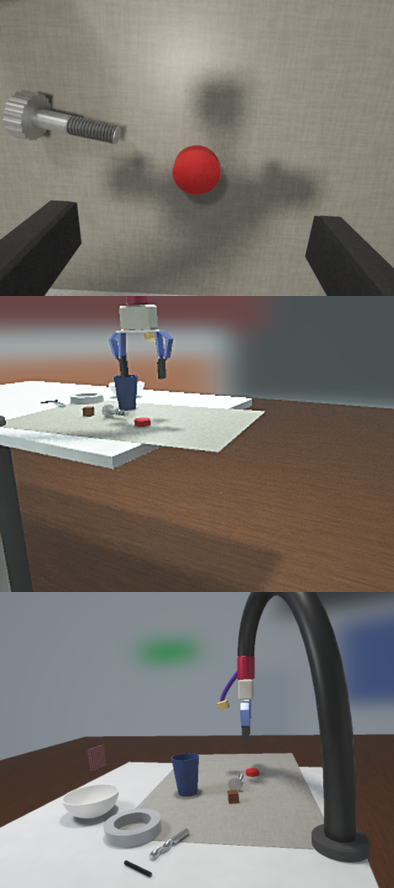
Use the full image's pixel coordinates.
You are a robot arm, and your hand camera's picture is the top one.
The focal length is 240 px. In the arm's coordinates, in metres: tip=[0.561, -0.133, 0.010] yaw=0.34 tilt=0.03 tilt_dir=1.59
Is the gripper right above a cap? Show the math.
Cap: at (196, 170)
Where the gripper would land: (197, 155)
Error right in the image ≈ 0.001 m
Error up in the image ≈ -0.013 m
Image right, in the arm's axes = (cos(yaw), sin(yaw)) = (cos(0.34), sin(0.34)) = (0.943, 0.333)
Image up, in the arm's axes = (-sin(yaw), cos(yaw)) = (-0.333, 0.943)
Move = error right × image right + error up × image up = 0.001 × (0.943, 0.333) + (-0.013) × (-0.333, 0.943) = (0.005, -0.012) m
Target = tip + move = (0.561, -0.133) + (0.005, -0.012) = (0.566, -0.145) m
Distance to move = √(0.005² + (-0.012)²) = 0.013 m
Lined up (within 0.02 m)? 0.013 < 0.02, so yes
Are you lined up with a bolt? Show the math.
Bolt: at (34, 117)
Where the gripper would land: (197, 155)
Error right in the image ≈ -0.127 m
Error up in the image ≈ 0.028 m
Image right, in the arm's axes = (cos(yaw), sin(yaw)) = (cos(0.34), sin(0.34)) = (0.943, 0.333)
Image up, in the arm's axes = (-sin(yaw), cos(yaw)) = (-0.333, 0.943)
Move = error right × image right + error up × image up = -0.127 × (0.943, 0.333) + 0.028 × (-0.333, 0.943) = (-0.129, -0.016) m
Target = tip + move = (0.561, -0.133) + (-0.129, -0.016) = (0.432, -0.149) m
Distance to move = √((-0.129)² + (-0.016)²) = 0.130 m
Lined up (within 0.02 m)? 0.130 ≥ 0.02, so no
